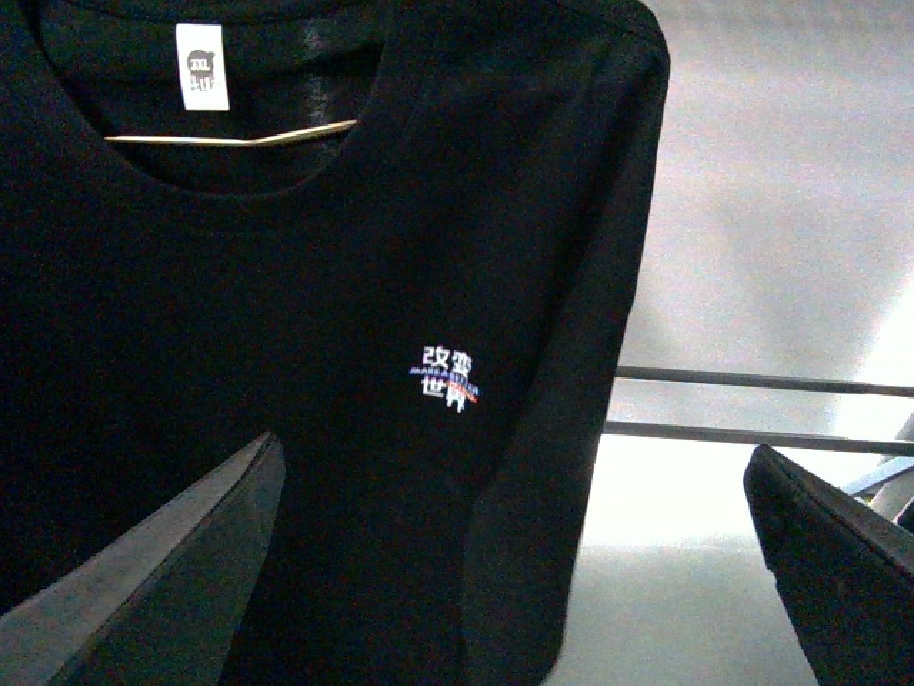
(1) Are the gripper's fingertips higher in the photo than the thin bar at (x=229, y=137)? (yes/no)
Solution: no
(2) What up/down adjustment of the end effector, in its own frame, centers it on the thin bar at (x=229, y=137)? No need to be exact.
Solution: up 0.03 m
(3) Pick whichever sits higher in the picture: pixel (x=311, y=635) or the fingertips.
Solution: the fingertips
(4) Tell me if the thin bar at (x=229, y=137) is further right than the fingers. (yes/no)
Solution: no
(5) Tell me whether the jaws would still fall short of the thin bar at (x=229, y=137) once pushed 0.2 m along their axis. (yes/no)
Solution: no
